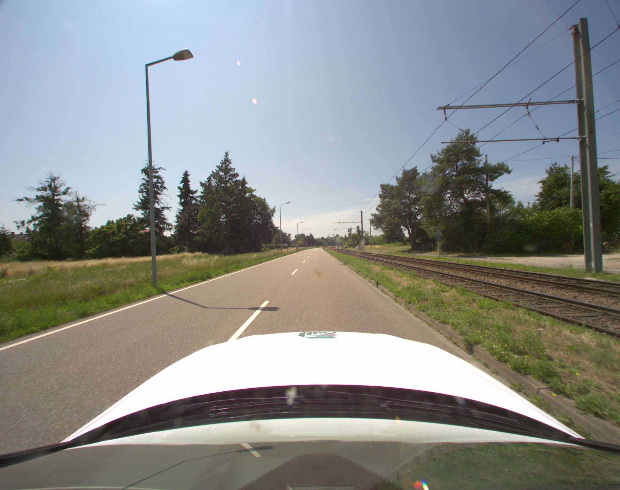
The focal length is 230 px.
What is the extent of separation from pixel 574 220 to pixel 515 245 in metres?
5.22

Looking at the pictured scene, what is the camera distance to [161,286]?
27.4 ft

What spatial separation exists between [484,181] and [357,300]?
29.4 metres

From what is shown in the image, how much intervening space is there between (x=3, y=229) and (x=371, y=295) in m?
80.8

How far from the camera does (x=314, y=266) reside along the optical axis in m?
16.2

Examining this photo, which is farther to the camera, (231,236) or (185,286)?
(231,236)

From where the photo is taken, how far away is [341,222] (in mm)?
60281

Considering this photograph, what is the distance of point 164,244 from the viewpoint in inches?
2181

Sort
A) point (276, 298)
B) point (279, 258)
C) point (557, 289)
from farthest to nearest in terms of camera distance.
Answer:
1. point (279, 258)
2. point (557, 289)
3. point (276, 298)

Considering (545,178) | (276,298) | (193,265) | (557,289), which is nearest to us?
(276,298)

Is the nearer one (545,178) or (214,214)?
(545,178)

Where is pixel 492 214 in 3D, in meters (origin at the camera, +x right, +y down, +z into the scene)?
(20.44, -3.36, 26.64)

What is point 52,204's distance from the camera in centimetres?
4873

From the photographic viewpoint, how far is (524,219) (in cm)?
2565

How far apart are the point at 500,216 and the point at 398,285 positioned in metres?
30.7

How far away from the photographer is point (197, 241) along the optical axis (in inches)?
2185

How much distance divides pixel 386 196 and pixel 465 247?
20.9 m

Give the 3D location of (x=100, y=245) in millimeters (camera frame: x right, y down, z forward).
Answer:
(-41141, 302, 44697)

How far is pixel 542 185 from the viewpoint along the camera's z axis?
30.4 m

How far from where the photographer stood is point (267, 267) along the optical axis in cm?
1667

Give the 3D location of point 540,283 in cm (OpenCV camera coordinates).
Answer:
(827, 145, 846)

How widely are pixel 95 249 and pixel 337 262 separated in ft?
165

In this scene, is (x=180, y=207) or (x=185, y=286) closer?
(x=185, y=286)
